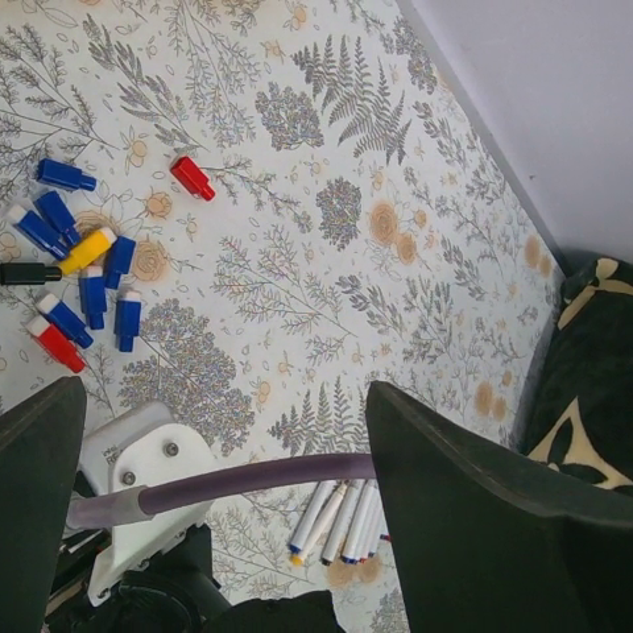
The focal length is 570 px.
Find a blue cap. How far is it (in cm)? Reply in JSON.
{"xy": [50, 205], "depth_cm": 33.1}
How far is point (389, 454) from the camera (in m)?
0.128
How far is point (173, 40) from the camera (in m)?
0.388
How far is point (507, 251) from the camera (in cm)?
67.1
